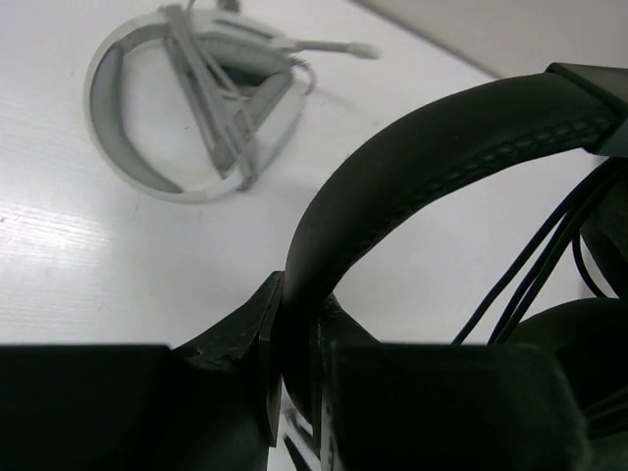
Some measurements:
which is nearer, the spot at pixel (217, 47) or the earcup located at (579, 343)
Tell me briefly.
Looks like the earcup located at (579, 343).
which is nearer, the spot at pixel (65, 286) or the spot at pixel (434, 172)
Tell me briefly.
Looks like the spot at pixel (434, 172).
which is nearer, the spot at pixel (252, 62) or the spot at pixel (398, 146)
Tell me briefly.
Looks like the spot at pixel (398, 146).
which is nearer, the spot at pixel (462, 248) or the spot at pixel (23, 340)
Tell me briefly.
Looks like the spot at pixel (23, 340).
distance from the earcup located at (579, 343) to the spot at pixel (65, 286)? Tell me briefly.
~40.4 cm
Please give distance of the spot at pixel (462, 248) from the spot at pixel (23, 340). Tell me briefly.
Approximately 55.9 cm.
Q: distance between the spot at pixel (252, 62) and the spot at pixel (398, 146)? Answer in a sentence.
I get 29.7 cm.
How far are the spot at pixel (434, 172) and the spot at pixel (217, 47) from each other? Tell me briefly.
Straight line: 31.4 cm.
